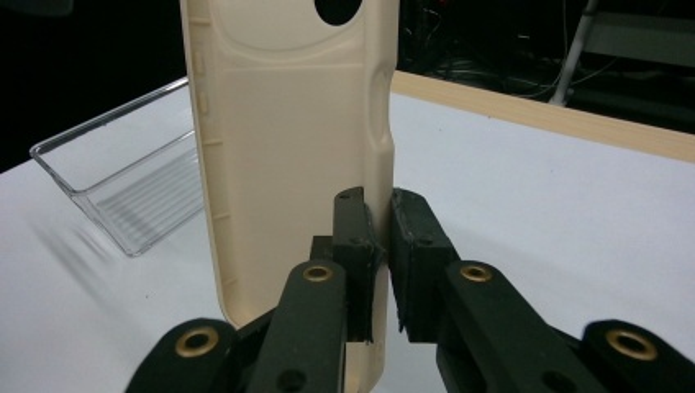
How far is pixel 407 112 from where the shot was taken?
1.348 feet

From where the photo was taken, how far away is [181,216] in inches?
12.28

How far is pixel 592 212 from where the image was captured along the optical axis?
0.278 meters

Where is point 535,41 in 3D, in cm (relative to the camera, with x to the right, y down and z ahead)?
(86.4, -71.0, 162.5)

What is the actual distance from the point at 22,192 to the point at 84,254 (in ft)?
0.460

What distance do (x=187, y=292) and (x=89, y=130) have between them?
7.18 inches

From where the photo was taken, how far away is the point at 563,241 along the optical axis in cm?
26.0

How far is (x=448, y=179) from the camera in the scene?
320mm

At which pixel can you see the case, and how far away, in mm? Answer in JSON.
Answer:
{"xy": [287, 123], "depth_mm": 103}

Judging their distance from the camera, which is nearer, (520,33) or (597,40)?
(597,40)

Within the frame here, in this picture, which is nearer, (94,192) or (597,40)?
(94,192)

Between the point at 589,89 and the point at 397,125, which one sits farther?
the point at 589,89

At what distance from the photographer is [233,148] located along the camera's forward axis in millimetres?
120

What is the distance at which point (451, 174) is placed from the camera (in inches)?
12.79

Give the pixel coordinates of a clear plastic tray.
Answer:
(123, 189)

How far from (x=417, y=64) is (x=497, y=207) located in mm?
1636

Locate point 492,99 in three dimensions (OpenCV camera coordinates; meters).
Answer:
(0.188, -0.125, 0.458)

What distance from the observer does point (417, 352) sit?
21.1cm

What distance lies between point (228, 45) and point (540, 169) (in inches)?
11.79
